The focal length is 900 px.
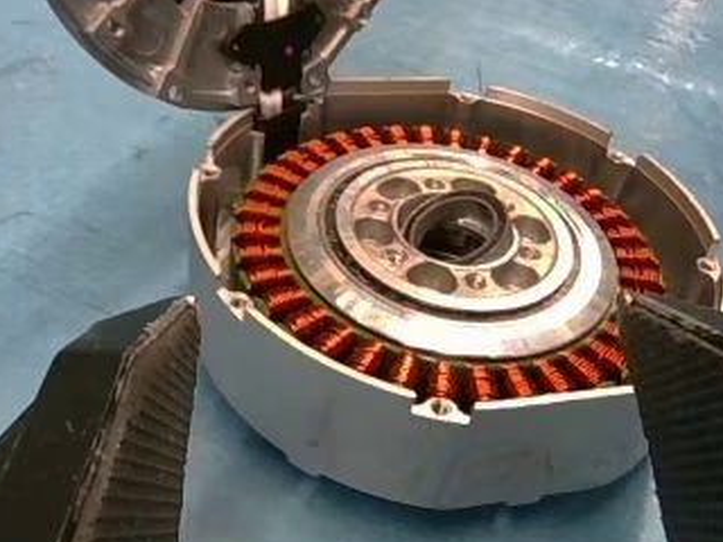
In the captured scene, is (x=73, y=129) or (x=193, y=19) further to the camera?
(x=73, y=129)

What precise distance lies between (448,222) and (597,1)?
0.684 feet

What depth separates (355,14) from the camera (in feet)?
0.60

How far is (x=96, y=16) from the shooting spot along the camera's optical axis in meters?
0.14

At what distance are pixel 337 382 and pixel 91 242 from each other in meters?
0.08

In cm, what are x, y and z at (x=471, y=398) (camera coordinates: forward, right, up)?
(13.6, 1.7, -2.0)

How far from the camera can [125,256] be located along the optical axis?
18.4 centimetres

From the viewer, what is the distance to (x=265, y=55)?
0.17 meters

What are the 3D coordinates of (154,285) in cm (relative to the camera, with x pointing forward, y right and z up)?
(17.9, -4.1, -0.3)

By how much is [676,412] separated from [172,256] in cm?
12.1

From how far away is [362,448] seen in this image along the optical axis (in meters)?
0.13

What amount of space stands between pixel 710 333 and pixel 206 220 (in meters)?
0.10

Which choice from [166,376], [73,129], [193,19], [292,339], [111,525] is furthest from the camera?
[73,129]

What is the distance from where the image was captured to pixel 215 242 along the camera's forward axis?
0.542 feet

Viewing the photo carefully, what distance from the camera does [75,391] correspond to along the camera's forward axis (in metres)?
0.08

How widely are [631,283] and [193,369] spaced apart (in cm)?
8.4

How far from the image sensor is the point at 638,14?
1.092 feet

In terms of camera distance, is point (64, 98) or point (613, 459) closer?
point (613, 459)

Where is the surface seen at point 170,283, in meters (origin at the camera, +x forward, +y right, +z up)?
(0.180, -0.038, -0.003)

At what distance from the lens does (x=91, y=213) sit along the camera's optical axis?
0.19m

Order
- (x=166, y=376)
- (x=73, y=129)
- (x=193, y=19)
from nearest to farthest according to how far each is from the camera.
1. (x=166, y=376)
2. (x=193, y=19)
3. (x=73, y=129)

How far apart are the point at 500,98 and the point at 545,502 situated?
0.285 ft

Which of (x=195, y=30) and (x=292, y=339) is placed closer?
(x=292, y=339)
